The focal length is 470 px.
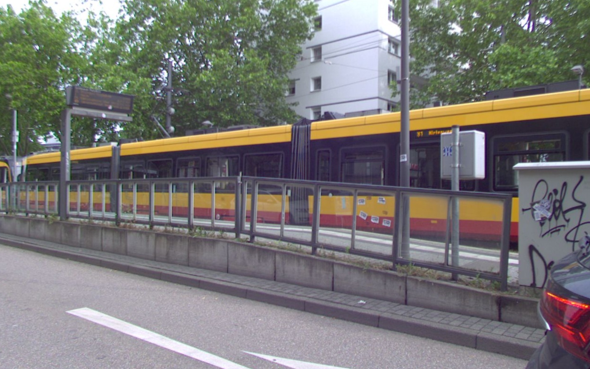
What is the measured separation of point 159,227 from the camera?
28.1ft

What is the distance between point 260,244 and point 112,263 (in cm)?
336

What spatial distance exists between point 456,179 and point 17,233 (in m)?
12.2

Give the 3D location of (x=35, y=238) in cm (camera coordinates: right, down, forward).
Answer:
(-659, 133, 1198)

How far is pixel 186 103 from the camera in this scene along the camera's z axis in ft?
137

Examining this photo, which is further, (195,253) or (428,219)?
(428,219)

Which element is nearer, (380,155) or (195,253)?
(195,253)

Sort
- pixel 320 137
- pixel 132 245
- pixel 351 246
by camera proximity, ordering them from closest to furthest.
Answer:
pixel 351 246 < pixel 132 245 < pixel 320 137

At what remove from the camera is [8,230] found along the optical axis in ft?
43.8

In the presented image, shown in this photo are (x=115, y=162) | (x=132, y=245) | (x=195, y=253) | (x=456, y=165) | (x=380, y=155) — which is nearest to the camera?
(x=456, y=165)

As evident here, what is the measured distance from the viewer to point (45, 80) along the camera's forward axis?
41011 mm

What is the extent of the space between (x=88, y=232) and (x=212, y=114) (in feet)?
88.2

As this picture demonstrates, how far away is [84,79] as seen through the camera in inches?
1581

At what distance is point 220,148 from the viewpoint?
16619 mm

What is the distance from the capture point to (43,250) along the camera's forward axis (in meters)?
10.5

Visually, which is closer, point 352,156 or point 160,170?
point 352,156

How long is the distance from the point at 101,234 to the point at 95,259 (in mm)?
866

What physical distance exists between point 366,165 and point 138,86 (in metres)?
24.1

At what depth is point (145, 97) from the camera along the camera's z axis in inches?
1371

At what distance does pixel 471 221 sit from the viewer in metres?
10.6

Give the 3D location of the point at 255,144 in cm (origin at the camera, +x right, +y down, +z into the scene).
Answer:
(-128, -128, 1529)

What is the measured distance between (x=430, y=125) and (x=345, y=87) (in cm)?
3081

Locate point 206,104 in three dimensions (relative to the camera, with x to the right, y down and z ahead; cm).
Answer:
(-727, -643, 3872)
